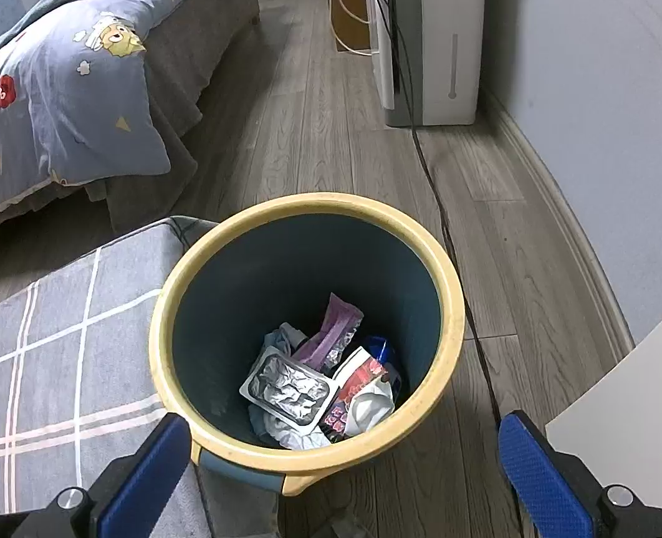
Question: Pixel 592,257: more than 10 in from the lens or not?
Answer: yep

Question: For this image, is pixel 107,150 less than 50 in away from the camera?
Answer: yep

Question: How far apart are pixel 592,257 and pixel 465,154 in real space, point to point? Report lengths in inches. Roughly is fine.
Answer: Roughly 16 in in a straight line.

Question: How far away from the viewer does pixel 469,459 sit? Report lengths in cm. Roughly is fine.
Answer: Maybe 43 cm.

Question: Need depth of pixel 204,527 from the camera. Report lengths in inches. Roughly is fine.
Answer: That's 9 in.

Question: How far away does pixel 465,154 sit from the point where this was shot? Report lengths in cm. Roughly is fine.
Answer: Roughly 83 cm from the viewpoint.

